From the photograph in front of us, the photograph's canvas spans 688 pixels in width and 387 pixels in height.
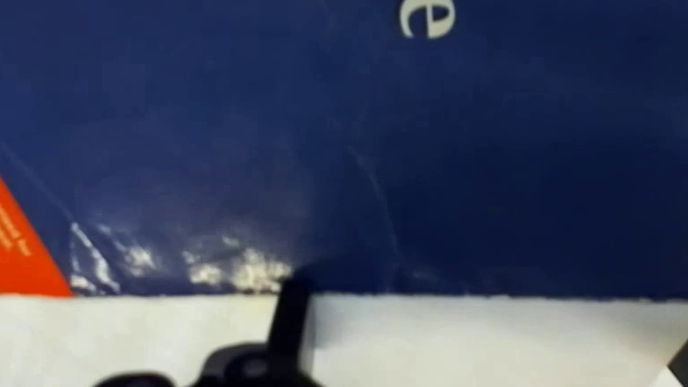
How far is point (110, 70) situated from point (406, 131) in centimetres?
7.2

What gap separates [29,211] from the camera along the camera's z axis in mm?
175

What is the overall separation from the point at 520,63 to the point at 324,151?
0.151ft

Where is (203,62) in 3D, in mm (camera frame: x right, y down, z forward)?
(-32, -29, 150)

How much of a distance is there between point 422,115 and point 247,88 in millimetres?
40

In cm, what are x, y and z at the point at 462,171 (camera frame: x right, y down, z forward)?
(2.5, -0.5, 14.0)

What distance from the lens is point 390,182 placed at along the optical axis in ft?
0.475

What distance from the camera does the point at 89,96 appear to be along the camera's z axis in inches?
6.33

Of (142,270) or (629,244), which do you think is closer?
(629,244)

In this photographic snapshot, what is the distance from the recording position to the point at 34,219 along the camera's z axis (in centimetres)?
17.6

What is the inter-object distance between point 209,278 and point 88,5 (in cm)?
7.0

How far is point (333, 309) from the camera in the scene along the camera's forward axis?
17.4cm

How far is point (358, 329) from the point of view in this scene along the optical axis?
0.175 meters

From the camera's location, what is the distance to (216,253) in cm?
16.3

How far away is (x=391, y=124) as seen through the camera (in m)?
0.141

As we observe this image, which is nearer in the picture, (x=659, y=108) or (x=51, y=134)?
(x=659, y=108)

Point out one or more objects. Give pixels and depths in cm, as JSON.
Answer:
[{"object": "book", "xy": [323, 131], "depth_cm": 14.6}]
